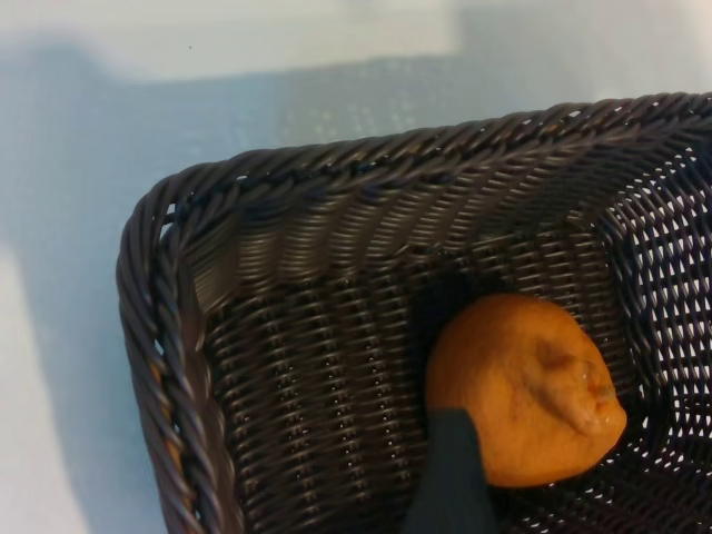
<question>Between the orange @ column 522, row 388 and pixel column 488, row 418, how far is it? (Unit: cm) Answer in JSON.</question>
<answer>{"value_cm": 1.5}</answer>
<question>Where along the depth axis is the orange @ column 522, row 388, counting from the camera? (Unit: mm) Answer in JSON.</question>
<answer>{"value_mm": 190}</answer>
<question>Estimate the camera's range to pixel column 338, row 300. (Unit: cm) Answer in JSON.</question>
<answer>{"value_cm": 20.8}</answer>
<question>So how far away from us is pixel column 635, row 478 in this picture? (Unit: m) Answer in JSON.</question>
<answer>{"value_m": 0.236}</answer>
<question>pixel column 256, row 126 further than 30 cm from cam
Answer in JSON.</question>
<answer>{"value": false}</answer>
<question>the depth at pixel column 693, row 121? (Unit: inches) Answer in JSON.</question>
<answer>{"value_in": 7.5}</answer>
